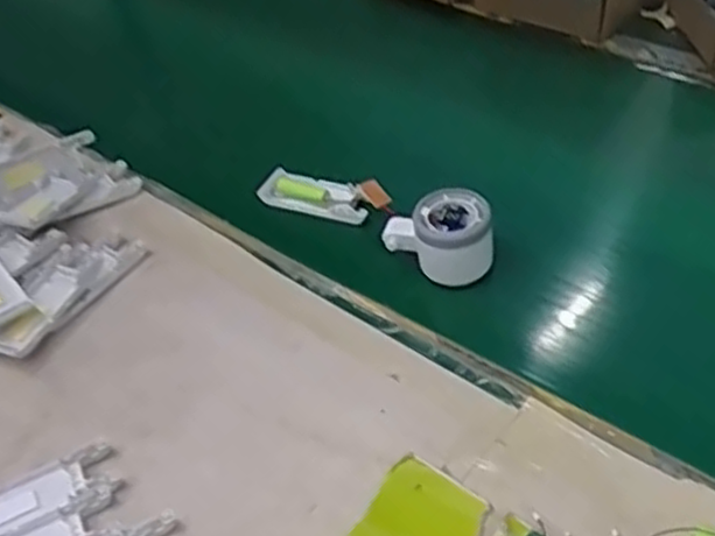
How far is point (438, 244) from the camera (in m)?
0.60
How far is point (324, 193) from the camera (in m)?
0.68
